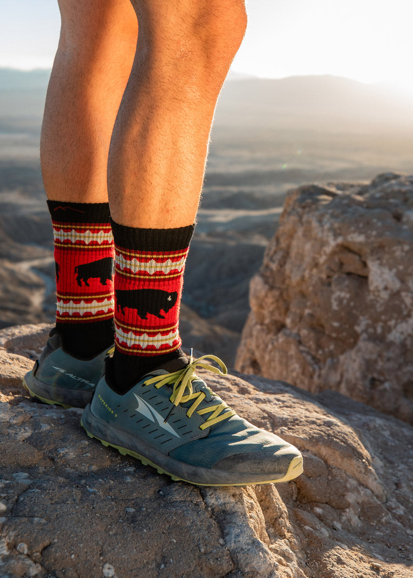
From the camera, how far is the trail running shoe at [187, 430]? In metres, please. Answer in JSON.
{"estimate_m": 0.916}
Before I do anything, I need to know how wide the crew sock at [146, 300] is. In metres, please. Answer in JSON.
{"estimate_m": 0.078}
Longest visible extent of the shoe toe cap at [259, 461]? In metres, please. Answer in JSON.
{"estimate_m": 0.101}
